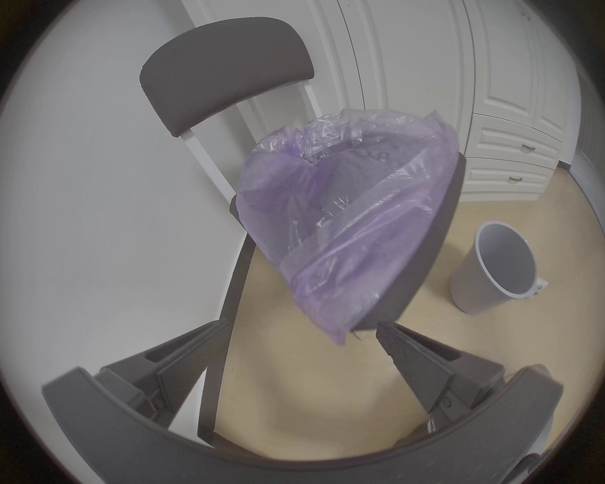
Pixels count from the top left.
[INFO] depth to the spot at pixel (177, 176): 447mm
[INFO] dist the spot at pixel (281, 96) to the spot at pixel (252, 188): 435mm
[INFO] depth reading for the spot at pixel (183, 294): 466mm
